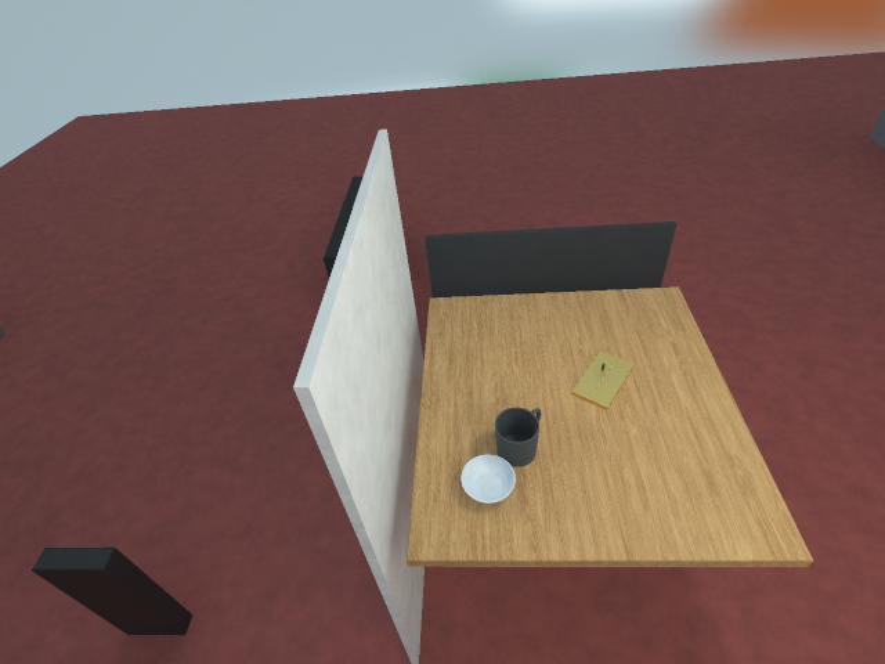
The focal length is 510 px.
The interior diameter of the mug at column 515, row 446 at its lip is 88 mm.
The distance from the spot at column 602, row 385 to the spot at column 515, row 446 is 331 mm.
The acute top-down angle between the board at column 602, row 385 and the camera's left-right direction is 54 degrees.
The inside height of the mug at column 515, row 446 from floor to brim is 87 mm.
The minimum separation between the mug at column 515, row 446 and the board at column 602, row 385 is 133 mm.
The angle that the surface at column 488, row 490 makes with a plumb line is 88 degrees.
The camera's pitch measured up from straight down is 48 degrees.
